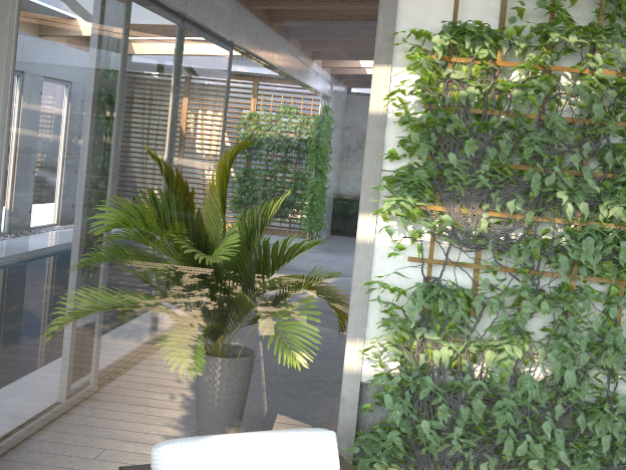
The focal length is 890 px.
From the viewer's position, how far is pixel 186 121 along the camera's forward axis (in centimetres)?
401

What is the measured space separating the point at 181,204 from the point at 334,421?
119 centimetres

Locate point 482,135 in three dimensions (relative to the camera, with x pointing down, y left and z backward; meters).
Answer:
(-0.43, -0.73, -3.81)

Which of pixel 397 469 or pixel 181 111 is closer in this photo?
pixel 397 469

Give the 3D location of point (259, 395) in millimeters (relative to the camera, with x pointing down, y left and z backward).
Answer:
(715, 238, -4068)

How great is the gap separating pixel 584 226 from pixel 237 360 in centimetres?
164

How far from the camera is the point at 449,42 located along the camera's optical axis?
367cm

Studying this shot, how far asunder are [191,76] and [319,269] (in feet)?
3.40

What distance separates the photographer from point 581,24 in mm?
3713

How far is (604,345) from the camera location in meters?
3.65

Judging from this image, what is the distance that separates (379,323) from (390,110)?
36.9 inches

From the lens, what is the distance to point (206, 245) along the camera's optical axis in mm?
4046

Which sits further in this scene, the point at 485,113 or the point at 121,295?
the point at 121,295

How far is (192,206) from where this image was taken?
404 cm

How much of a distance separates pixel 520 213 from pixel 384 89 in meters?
0.80

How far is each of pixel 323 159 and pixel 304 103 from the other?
259mm

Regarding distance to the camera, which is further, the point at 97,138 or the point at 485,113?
the point at 97,138

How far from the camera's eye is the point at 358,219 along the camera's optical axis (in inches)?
153

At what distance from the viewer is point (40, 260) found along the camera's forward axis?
13.6 ft

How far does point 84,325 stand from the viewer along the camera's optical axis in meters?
4.15

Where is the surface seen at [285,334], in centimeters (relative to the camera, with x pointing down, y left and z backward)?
(44, 12, -403)
